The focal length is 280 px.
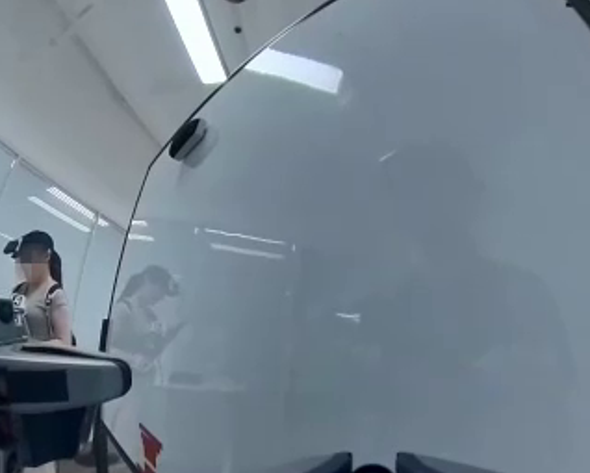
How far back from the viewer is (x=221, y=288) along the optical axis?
1.117 ft

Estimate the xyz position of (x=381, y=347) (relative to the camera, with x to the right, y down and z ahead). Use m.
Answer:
(0.054, 0.070, 0.162)

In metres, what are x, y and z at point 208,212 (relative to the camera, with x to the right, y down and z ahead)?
(-0.133, -0.039, 0.454)

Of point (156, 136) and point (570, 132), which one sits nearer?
point (570, 132)

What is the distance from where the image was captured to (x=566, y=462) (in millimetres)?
60

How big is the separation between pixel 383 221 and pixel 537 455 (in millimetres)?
179

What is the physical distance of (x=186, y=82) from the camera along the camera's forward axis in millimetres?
2768

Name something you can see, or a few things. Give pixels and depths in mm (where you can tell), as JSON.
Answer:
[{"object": "person", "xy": [38, 281]}, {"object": "whiteboard", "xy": [481, 255], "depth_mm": 139}]

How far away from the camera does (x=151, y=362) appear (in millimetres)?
462

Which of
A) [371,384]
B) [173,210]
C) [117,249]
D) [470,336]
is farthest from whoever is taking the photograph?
[117,249]

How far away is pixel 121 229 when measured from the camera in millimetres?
3514

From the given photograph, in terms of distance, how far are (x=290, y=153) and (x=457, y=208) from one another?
0.717ft

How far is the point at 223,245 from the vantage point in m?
0.374

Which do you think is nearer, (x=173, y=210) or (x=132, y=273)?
(x=173, y=210)

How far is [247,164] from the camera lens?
0.412m

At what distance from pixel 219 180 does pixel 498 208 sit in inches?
16.01

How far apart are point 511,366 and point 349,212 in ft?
0.542

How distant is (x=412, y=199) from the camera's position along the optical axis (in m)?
0.190
